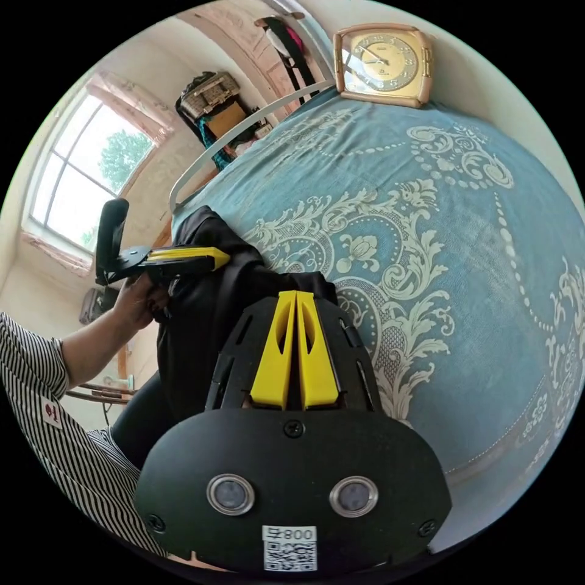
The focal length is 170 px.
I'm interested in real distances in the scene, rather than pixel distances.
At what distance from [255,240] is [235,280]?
133mm

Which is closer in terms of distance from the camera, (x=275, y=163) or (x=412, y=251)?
(x=412, y=251)

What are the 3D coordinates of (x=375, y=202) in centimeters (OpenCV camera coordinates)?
(12.7, -15.1, 23.2)

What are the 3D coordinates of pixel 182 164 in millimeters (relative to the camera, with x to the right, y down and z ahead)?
(-1827, -2141, 1892)

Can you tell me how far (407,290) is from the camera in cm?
17.8

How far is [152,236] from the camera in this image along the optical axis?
249.8 cm

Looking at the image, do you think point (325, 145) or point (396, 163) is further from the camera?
point (325, 145)

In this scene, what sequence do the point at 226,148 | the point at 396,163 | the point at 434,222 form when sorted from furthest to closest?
the point at 226,148, the point at 396,163, the point at 434,222

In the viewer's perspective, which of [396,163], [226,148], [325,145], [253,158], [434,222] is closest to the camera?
[434,222]

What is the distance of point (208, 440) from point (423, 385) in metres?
0.202

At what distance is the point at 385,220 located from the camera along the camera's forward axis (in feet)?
0.707

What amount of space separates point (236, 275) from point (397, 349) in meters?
0.222

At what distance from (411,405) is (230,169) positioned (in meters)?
0.825

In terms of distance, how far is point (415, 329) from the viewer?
16.2 centimetres

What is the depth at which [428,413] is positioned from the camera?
0.125 m

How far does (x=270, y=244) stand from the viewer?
29.8cm

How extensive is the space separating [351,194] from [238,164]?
1.737ft

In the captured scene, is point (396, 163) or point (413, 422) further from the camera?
point (396, 163)

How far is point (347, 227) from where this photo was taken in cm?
24.0

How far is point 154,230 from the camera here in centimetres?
244.8

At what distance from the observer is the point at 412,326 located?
16.5 centimetres

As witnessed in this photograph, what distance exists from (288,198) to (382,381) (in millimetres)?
356

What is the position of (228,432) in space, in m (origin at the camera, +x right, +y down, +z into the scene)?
(-0.021, 0.043, 0.042)
